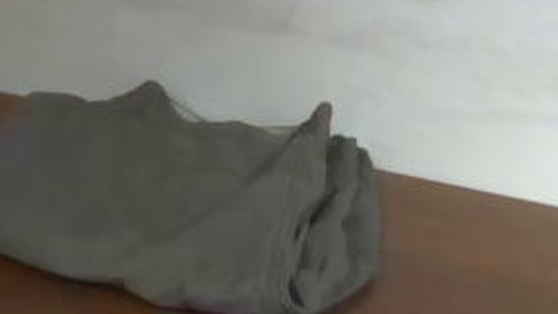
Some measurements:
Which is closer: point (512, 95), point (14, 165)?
point (14, 165)
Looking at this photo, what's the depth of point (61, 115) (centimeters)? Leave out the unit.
53.4
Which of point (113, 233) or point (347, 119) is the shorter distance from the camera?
point (113, 233)
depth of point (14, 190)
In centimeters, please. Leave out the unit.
45.1
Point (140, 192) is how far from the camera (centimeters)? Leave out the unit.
47.4
